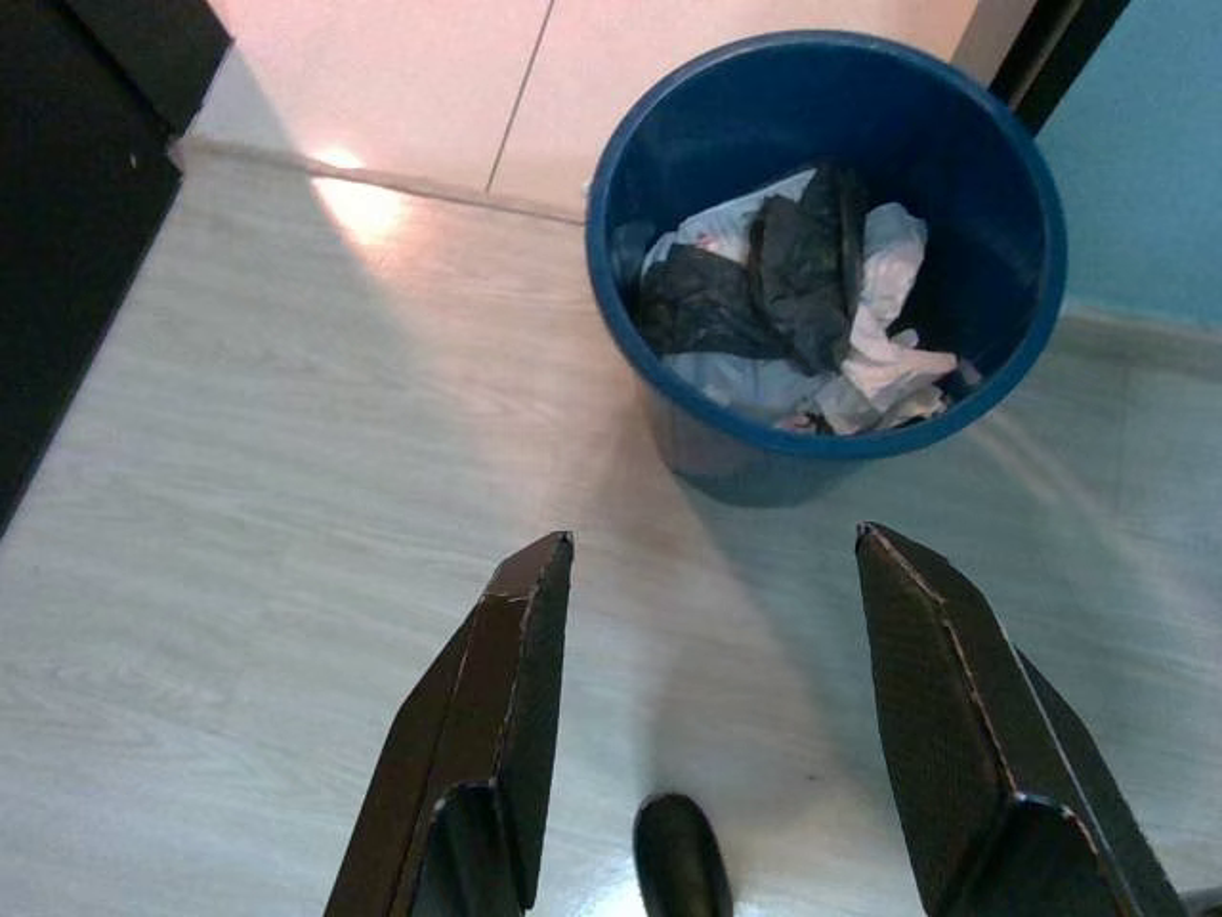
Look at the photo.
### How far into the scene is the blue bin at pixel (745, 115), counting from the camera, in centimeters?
It's roughly 59.5 cm from the lens.

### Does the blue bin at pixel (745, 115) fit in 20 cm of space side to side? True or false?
False.

